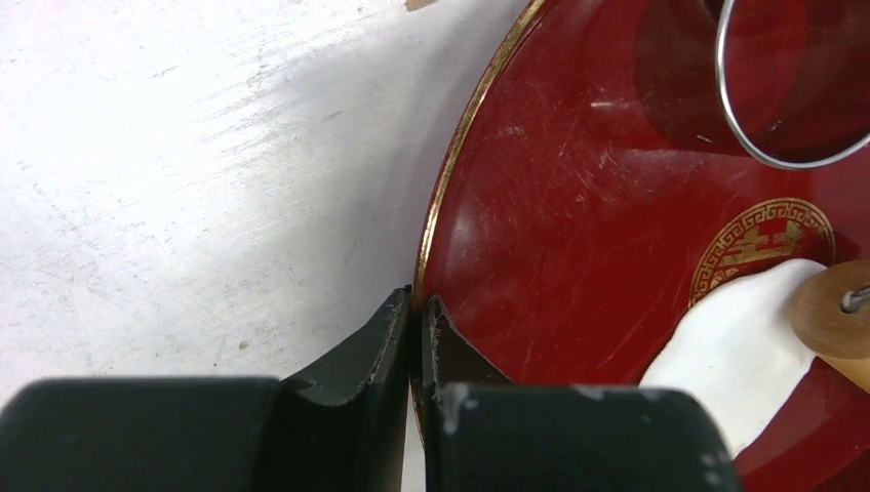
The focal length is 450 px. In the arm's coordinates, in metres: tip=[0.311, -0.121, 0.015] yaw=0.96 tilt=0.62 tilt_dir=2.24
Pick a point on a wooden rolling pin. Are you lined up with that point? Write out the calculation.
Wooden rolling pin: pixel (829, 302)
Going straight down, the gripper lands at: (414, 294)
Offset right in the picture ≈ 0.170 m
Offset up in the picture ≈ -0.011 m
Picture right, in the arm's axes = (cos(yaw), sin(yaw)) = (cos(0.96), sin(0.96)) = (0.574, 0.819)
Picture up, in the arm's axes = (-sin(yaw), cos(yaw)) = (-0.819, 0.574)
Move = offset right * picture right + offset up * picture up = 0.170 * (0.574, 0.819) + (-0.011) * (-0.819, 0.574) = (0.107, 0.133) m
Goal = tip + move = (0.311, -0.121) + (0.107, 0.133) = (0.418, 0.012) m
Distance to move = sqrt(0.107^2 + 0.133^2) = 0.171 m
Lined up (within 0.02 m)? 0.171 >= 0.02, so no
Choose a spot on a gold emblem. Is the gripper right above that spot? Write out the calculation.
Gold emblem: pixel (781, 231)
Going straight down, the gripper lands at: (414, 294)
Offset right in the picture ≈ 0.149 m
Offset up in the picture ≈ 0.018 m
Picture right, in the arm's axes = (cos(yaw), sin(yaw)) = (cos(0.96), sin(0.96)) = (0.574, 0.819)
Picture up, in the arm's axes = (-sin(yaw), cos(yaw)) = (-0.819, 0.574)
Move = offset right * picture right + offset up * picture up = 0.149 * (0.574, 0.819) + 0.018 * (-0.819, 0.574) = (0.071, 0.132) m
Goal = tip + move = (0.311, -0.121) + (0.071, 0.132) = (0.382, 0.011) m
Distance to move = sqrt(0.071^2 + 0.132^2) = 0.150 m
Lined up (within 0.02 m)? 0.150 >= 0.02, so no
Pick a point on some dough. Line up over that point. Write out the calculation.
Dough: pixel (735, 359)
Going straight down, the gripper lands at: (414, 294)
Offset right in the picture ≈ 0.142 m
Offset up in the picture ≈ -0.040 m
Picture right, in the arm's axes = (cos(yaw), sin(yaw)) = (cos(0.96), sin(0.96)) = (0.574, 0.819)
Picture up, in the arm's axes = (-sin(yaw), cos(yaw)) = (-0.819, 0.574)
Move = offset right * picture right + offset up * picture up = 0.142 * (0.574, 0.819) + (-0.040) * (-0.819, 0.574) = (0.114, 0.093) m
Goal = tip + move = (0.311, -0.121) + (0.114, 0.093) = (0.425, -0.028) m
Distance to move = sqrt(0.114^2 + 0.093^2) = 0.147 m
Already lined up (within 0.02 m)? 0.147 >= 0.02, so no
